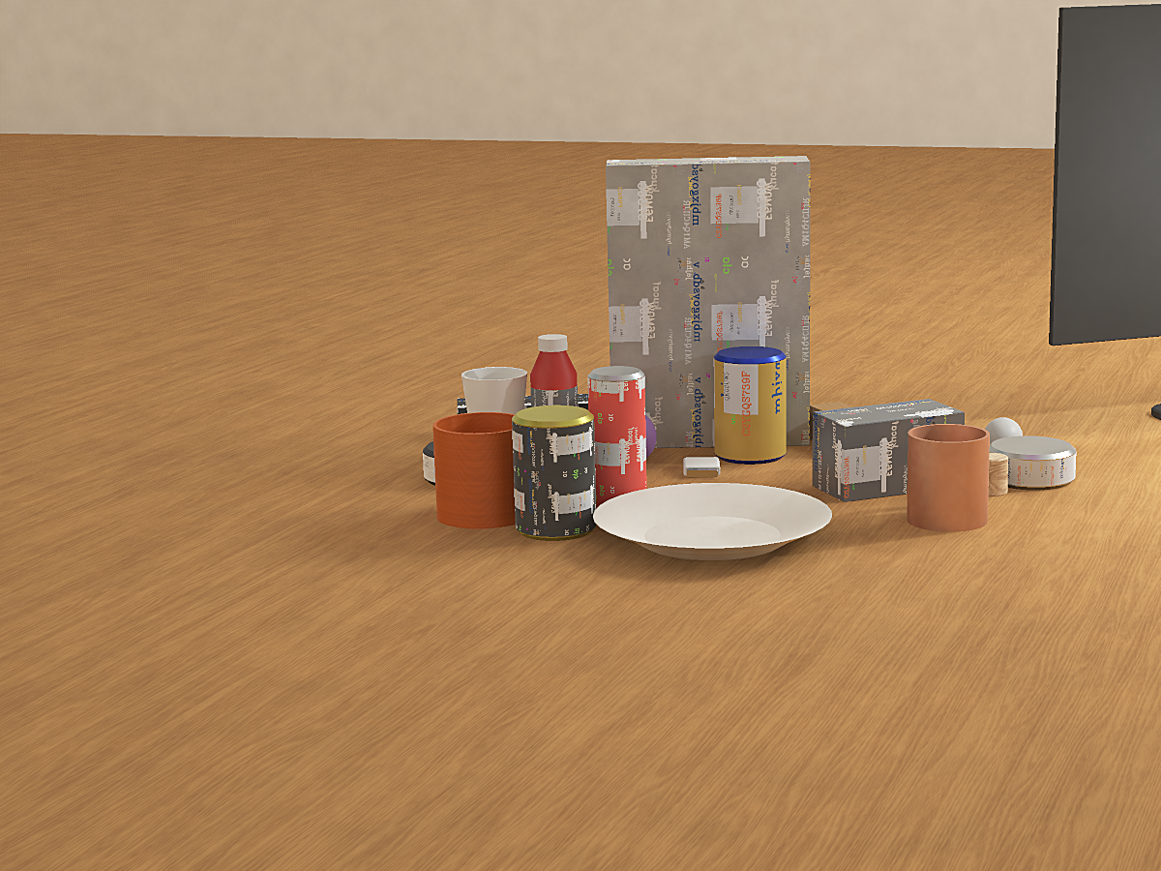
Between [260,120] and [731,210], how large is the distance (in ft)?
13.411

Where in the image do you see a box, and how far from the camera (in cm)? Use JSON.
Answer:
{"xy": [870, 446], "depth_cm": 190.3}

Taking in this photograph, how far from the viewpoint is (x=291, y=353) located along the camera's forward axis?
8.824ft

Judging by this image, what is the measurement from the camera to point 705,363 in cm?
210.7

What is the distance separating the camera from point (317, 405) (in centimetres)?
237.8

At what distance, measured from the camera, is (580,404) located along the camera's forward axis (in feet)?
7.163

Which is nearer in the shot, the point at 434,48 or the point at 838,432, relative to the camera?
the point at 838,432

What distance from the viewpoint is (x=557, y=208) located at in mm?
4133

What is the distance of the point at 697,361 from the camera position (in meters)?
2.107

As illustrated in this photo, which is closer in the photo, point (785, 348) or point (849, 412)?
point (849, 412)

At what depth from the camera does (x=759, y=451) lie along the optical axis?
204.8cm

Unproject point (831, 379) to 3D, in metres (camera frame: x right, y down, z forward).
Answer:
(0.305, -0.068, 2.444)

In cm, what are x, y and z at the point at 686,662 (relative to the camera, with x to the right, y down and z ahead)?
(7.9, 16.8, 149.1)

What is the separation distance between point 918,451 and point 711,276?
1.228 ft

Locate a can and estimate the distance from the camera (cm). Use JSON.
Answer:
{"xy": [618, 430], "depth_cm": 185.6}

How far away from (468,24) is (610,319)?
144.71 inches

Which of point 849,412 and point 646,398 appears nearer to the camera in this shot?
point 849,412

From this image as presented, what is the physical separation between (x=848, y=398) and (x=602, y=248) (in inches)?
50.73

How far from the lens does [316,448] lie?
2167 millimetres
